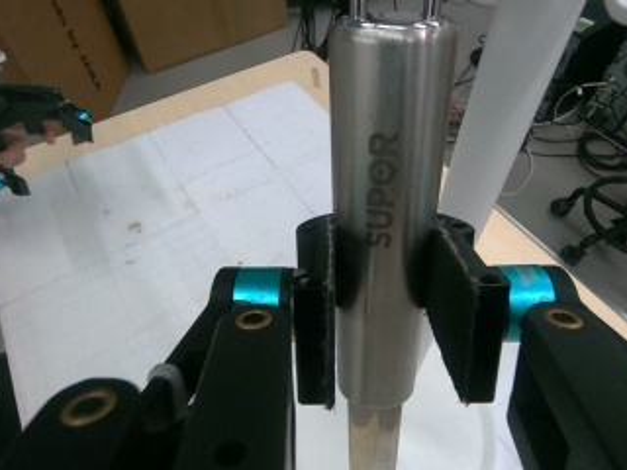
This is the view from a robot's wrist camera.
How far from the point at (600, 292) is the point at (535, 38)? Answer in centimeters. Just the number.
144
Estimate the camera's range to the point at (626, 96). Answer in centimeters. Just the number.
147
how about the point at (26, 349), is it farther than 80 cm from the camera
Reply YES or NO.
NO
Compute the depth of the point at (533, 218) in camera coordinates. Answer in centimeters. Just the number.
142
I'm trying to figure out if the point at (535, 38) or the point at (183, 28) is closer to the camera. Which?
point at (535, 38)
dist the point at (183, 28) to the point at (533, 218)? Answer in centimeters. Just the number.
162
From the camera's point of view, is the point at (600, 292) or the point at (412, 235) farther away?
point at (600, 292)
